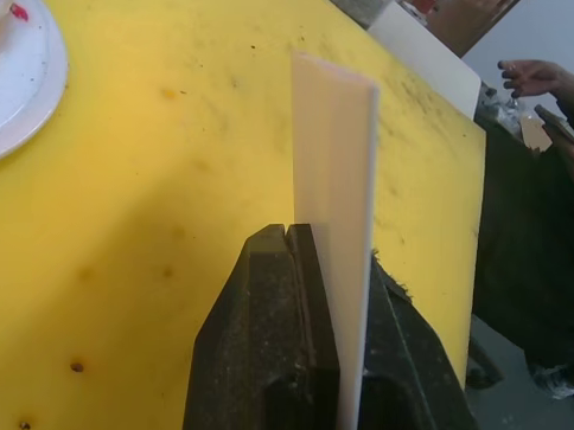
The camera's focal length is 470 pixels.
- I wonder if the point at [263, 52] is further away from the camera than the point at [135, 236].
- yes
- If you measured from the camera, would the point at [1, 308] or the point at [469, 293] be closer?
- The closer one is the point at [1, 308].
- Give me the range from the camera to the point at [7, 398].
- The point at [7, 398] sits about 0.09m away.
- Please tell me the depth of the point at [164, 51] as seen from the camera.
- It's roughly 0.20m from the lens.
- Depth of the point at [4, 265] from the viewer?
- 0.11m from the camera.
- Determine the distance from the point at [164, 51] to the point at [135, 236].
- Just about 0.10m.
